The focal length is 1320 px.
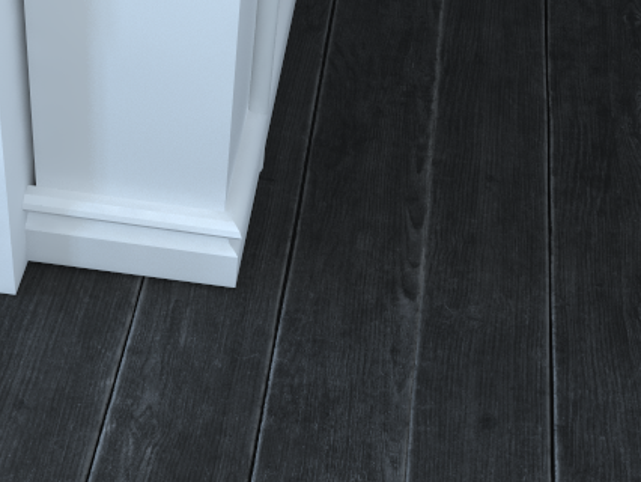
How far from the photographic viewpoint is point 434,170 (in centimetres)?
186

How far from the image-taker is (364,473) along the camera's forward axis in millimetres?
1565

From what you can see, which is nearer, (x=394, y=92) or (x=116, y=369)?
(x=116, y=369)

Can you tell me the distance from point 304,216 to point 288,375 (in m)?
0.25

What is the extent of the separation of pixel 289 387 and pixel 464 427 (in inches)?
8.3

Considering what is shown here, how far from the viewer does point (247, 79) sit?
1.65 metres

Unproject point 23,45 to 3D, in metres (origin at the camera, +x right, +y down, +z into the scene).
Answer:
(-0.32, -0.21, 1.48)

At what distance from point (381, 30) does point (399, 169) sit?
29cm

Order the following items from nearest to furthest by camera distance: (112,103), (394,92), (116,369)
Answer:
1. (112,103)
2. (116,369)
3. (394,92)

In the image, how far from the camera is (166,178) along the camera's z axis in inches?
62.9

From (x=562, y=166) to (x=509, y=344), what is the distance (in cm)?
33

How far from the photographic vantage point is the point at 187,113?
1510mm

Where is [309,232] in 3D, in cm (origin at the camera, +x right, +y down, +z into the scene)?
(-1, -1, 178)

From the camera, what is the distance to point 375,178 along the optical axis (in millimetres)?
1848

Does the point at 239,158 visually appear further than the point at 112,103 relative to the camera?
Yes

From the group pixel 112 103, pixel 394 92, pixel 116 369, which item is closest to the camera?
pixel 112 103

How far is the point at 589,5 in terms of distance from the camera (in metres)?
2.13

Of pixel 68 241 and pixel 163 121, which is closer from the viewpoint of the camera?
pixel 163 121

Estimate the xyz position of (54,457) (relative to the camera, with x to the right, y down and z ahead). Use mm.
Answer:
(-285, 229, 1550)

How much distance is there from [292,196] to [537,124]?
15.5 inches

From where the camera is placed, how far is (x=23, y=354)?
163 cm

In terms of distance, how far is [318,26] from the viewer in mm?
2035

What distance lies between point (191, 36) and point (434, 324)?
512mm
